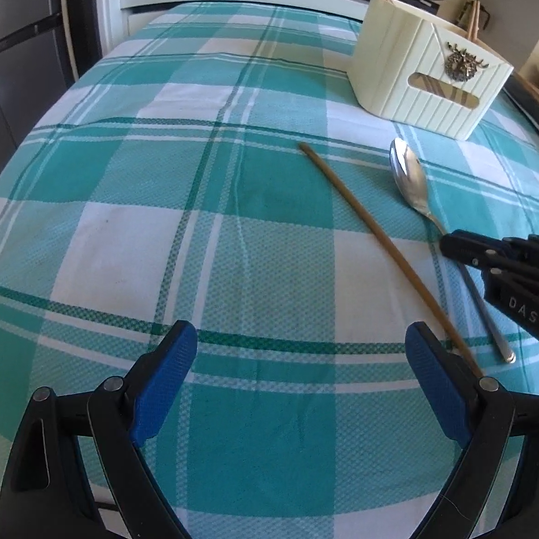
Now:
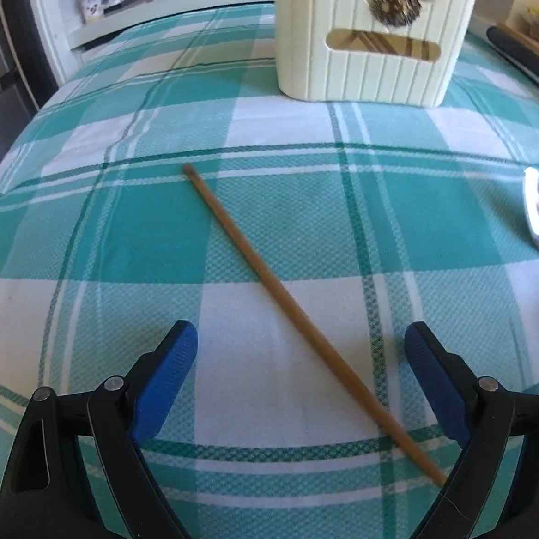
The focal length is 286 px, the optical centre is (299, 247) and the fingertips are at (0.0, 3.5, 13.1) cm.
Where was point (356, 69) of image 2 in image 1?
[420, 103]
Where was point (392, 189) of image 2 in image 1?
[441, 194]
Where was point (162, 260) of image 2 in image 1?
[297, 208]
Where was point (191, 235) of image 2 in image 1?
[317, 194]
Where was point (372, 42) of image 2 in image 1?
[431, 85]
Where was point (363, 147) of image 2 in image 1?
[421, 161]
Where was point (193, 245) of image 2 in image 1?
[321, 202]
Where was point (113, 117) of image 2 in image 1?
[209, 84]
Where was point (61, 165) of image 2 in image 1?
[162, 112]
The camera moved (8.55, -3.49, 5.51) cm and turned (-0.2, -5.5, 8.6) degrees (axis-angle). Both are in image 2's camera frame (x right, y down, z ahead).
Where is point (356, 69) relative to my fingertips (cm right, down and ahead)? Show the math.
In image 1: (420, 103)
Lens distortion: too large to triangulate
Estimated depth ≈ 19.2 cm
Right of the camera ≈ 4.5 cm
Down from the camera ≈ -14.1 cm
Offset = (right, down, depth) - fingertips = (4.5, -14.1, 19.2) - (0.0, 3.5, 13.1) = (4.5, -17.6, 6.1) cm
Between the fingers? no
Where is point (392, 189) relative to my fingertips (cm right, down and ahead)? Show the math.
In image 1: (441, 194)
Lens distortion: too large to triangulate
Estimated depth ≈ 16.6 cm
Right of the camera ≈ 5.7 cm
Down from the camera ≈ -3.5 cm
Offset = (right, down, depth) - fingertips = (5.7, -3.5, 16.6) - (0.0, 3.5, 13.1) = (5.7, -7.0, 3.5) cm
Between the fingers? no
